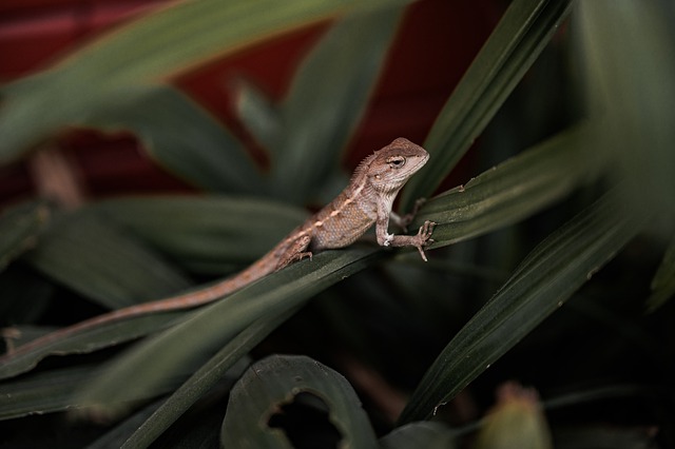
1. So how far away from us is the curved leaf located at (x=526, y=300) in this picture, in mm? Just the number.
329
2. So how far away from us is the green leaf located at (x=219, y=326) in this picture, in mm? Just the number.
282
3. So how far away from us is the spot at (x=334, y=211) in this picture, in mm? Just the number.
433
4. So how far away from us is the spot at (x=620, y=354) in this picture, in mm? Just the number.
457
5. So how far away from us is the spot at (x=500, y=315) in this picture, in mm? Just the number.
332
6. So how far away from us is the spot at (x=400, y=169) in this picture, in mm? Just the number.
417
